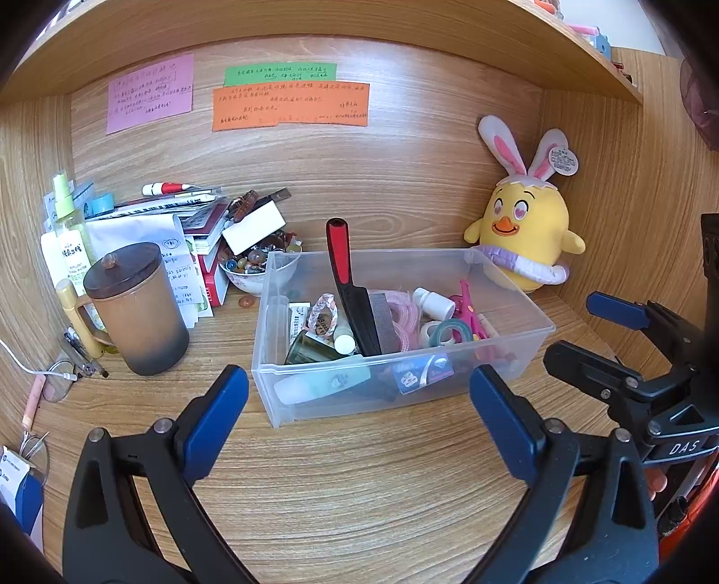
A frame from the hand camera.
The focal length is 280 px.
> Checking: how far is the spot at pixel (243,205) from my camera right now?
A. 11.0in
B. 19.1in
A. 11.0in
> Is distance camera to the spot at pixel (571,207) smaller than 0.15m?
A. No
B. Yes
A. No
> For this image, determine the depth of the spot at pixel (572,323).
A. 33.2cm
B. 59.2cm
A. 33.2cm
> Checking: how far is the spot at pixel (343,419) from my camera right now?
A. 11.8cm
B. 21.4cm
B. 21.4cm
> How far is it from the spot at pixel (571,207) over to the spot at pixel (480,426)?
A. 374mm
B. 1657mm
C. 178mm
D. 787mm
A. 374mm
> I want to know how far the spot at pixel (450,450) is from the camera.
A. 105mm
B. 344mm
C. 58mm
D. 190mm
D. 190mm
